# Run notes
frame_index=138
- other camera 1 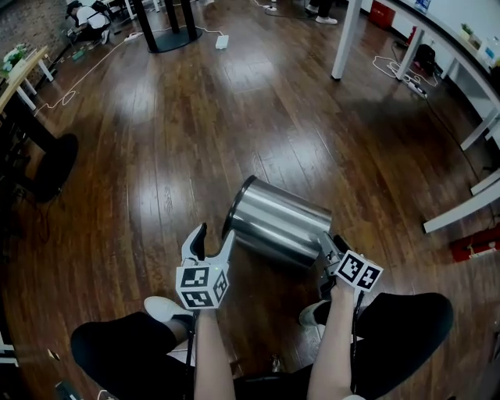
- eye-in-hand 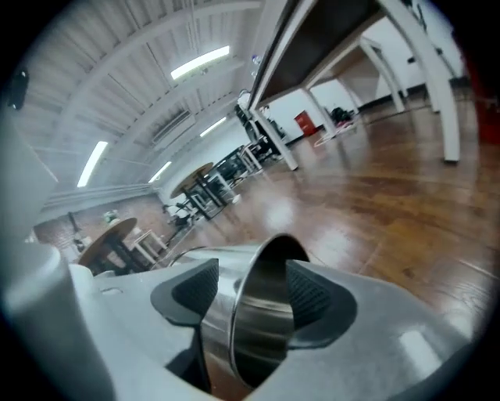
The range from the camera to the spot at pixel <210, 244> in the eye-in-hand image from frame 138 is 94.9 cm.
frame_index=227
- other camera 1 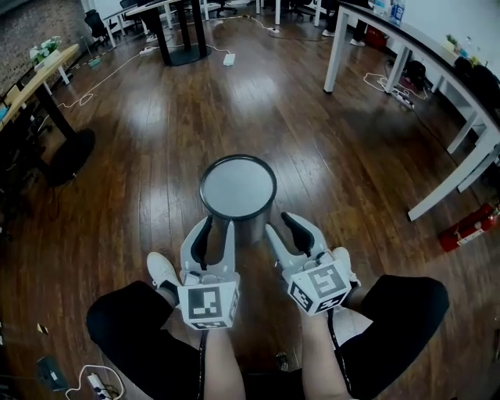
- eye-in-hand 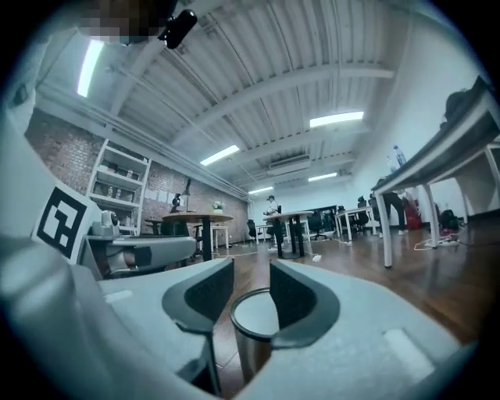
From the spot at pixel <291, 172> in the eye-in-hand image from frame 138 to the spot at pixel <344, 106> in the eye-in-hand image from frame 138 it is 193.7 cm.
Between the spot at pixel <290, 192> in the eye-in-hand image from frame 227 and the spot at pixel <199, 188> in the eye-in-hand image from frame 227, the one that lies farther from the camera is the spot at pixel <290, 192> in the eye-in-hand image from frame 227.
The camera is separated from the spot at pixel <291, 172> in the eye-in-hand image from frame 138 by 113.7 cm.
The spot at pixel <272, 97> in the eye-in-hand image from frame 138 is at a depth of 88.3 cm.
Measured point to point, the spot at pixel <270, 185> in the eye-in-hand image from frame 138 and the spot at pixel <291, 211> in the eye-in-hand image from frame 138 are 65.5 cm apart.
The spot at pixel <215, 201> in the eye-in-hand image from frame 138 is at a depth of 229.3 cm.
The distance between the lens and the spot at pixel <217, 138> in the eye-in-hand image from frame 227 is 288.6 cm.
